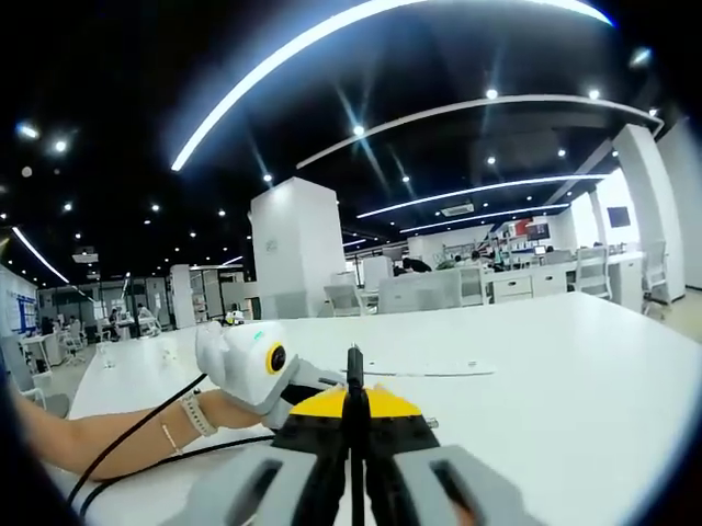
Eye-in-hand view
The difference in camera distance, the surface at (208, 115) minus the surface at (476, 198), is -11.2 feet.
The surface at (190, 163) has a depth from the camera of 7.6 feet.
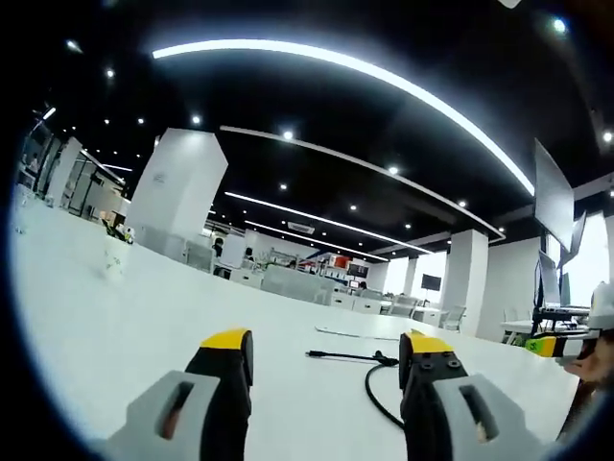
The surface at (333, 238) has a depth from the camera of 17.7 feet.
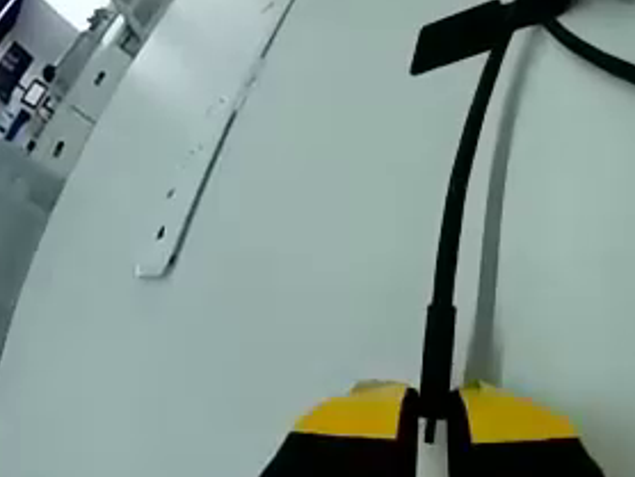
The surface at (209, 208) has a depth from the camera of 1.0 feet.
